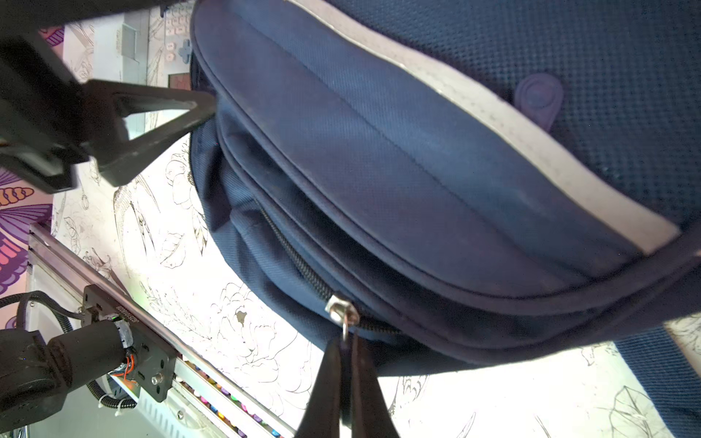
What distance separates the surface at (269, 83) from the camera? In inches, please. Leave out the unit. 4.2
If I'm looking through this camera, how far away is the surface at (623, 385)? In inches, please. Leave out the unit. 5.8
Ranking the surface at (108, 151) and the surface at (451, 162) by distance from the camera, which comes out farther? surface at (108, 151)
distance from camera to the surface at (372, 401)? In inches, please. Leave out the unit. 2.6
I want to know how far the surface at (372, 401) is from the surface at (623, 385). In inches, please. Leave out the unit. 7.3
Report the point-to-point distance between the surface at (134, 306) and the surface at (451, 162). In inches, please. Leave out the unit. 17.3
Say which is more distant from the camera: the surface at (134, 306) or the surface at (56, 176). surface at (134, 306)
